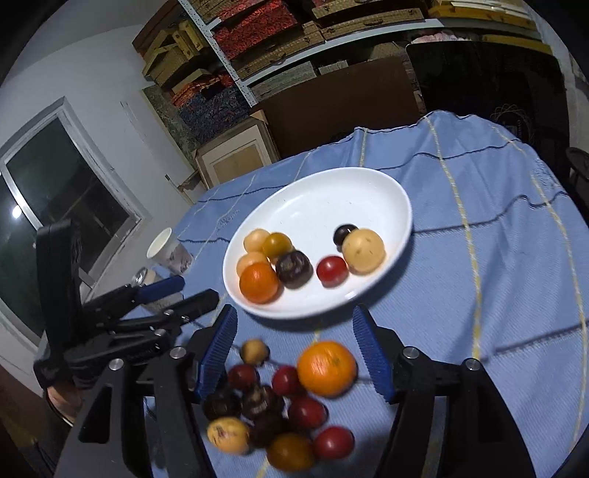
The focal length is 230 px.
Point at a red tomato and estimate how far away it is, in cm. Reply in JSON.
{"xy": [332, 267], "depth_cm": 22.4}
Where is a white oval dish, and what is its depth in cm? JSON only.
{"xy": [307, 210], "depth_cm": 35.5}
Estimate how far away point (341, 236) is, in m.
0.248
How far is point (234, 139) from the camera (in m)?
1.263
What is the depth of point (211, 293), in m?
0.175
